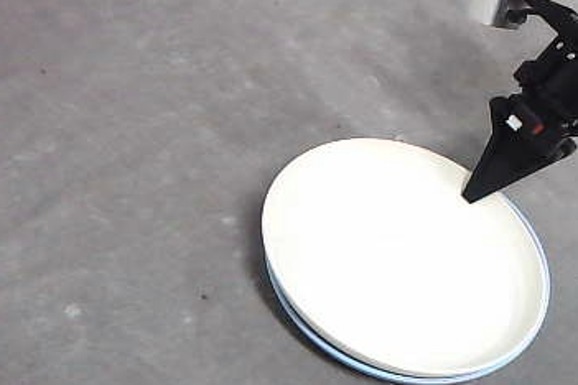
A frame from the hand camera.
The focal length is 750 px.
Judging by the image, how wide do you think the white plate at pixel (422, 282) is?

20.5 cm

